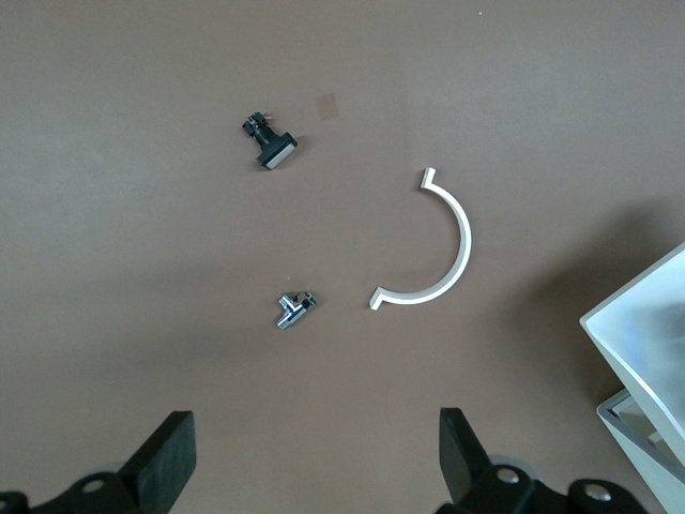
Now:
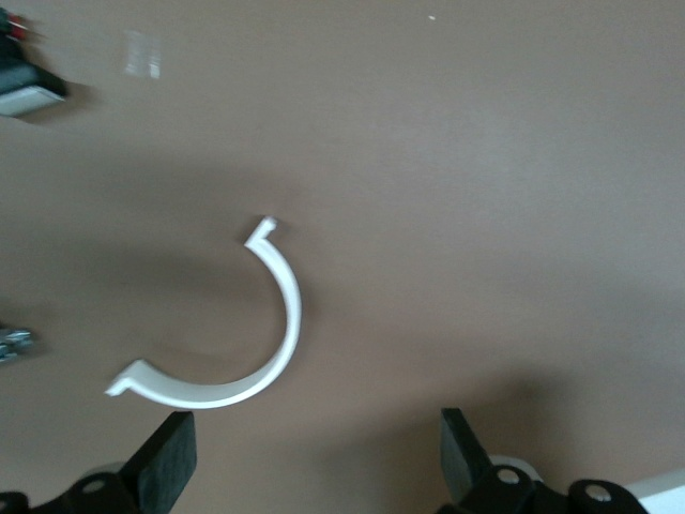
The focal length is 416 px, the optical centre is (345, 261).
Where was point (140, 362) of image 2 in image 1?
[379, 288]
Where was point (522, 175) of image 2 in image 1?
[572, 79]
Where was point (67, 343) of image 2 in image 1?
[334, 292]
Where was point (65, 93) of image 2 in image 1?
[296, 144]
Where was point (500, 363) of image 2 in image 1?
[607, 207]
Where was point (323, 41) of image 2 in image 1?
[423, 54]
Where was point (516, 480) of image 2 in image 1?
on the gripper
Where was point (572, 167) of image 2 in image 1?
[603, 61]
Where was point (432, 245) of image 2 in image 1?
[531, 147]
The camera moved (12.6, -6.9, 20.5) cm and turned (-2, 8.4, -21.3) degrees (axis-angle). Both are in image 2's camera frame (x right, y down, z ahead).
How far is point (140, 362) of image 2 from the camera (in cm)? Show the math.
In image 1: (379, 288)
Lens distortion: small
Corrected for the turn = (379, 288) rotated by (2, -8.4, 21.3) degrees = (310, 273)
Parallax in x = 310 - 140 = 170 px
Pixels from centre = 310 - 345 = -35 px
Depth = (focal length * move right - pixels from centre * move ahead) / parallax = (416 * 12.6 - (-35) * 20.5) / 170 = (5241.6 - (-717.5)) / 170 = 5959.1 / 170 = 35.1 cm
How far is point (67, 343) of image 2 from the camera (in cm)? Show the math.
In image 1: (334, 292)
Lens distortion: small
Corrected for the turn = (334, 292) rotated by (2, -8.4, 21.3) degrees = (266, 261)
Parallax in x = 266 - 67 = 199 px
Pixels from centre = 266 - 345 = -79 px
Depth = (focal length * move right - pixels from centre * move ahead) / parallax = (416 * 12.6 - (-79) * 20.5) / 199 = (5241.6 - (-1619.5)) / 199 = 6861.1 / 199 = 34.5 cm
